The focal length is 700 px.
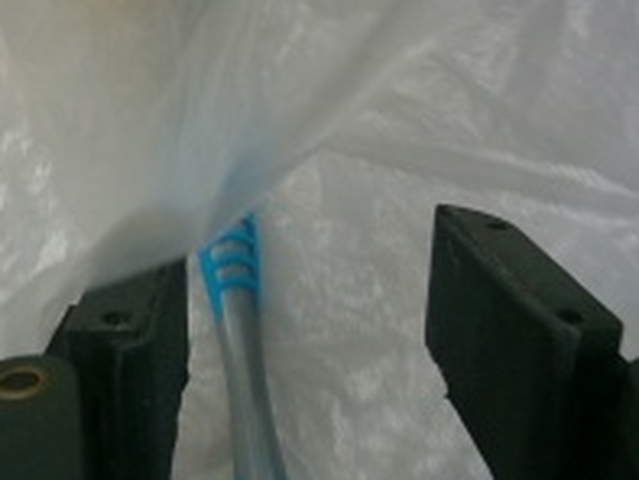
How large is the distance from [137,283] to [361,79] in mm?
103

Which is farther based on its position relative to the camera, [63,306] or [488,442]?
[63,306]

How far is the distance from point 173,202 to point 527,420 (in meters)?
0.099

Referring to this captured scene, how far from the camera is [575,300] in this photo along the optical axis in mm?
79

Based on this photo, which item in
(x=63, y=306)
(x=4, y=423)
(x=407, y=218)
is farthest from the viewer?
(x=407, y=218)

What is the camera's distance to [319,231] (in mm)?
159

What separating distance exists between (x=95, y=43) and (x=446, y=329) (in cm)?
11.5

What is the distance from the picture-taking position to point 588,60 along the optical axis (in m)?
0.184

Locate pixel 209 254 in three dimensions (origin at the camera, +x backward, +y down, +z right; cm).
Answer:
(-15.5, 0.3, -2.5)

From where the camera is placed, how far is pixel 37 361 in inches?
2.78

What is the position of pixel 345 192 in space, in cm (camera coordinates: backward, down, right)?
(-16.3, -1.1, 0.6)

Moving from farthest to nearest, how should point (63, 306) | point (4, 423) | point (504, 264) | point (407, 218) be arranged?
point (407, 218), point (63, 306), point (504, 264), point (4, 423)

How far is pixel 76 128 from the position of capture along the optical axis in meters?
0.159

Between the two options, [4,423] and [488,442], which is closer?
[4,423]

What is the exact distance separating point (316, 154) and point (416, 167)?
0.079 feet

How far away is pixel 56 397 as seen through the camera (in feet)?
0.215

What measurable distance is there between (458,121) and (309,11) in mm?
46

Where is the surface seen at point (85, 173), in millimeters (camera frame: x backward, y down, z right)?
(-156, -15, -54)

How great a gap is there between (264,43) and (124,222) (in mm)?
57

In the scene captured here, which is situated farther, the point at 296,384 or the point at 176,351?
the point at 296,384

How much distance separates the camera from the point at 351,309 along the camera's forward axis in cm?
15.5

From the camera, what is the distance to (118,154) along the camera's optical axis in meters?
0.159

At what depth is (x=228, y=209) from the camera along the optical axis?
0.518 feet
